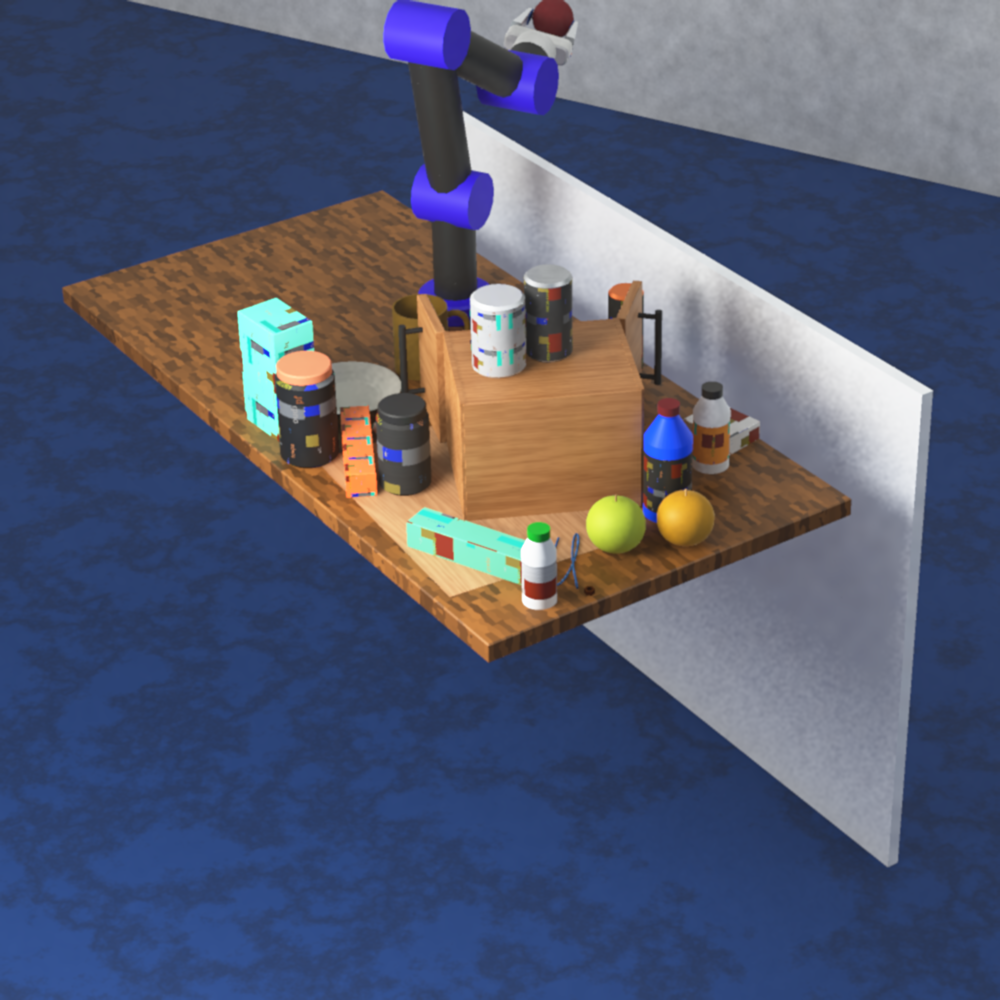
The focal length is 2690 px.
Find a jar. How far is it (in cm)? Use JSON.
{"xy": [306, 409], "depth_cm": 377.0}
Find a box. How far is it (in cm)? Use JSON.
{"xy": [466, 544], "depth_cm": 358.4}
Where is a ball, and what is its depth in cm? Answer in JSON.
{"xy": [553, 17], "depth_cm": 427.4}
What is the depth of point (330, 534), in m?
4.990
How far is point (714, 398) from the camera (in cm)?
374.2
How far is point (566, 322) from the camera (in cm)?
367.3
